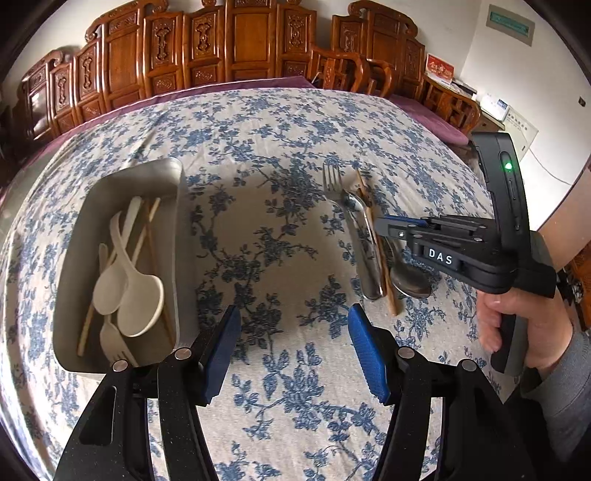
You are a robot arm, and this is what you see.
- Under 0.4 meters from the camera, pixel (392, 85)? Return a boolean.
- False
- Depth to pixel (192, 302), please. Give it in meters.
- Approx. 0.16 meters.
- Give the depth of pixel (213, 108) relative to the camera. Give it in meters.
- Approx. 0.41 meters.
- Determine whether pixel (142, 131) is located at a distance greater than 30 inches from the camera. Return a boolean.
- False
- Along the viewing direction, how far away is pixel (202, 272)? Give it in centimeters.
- Approx. 19 centimeters.
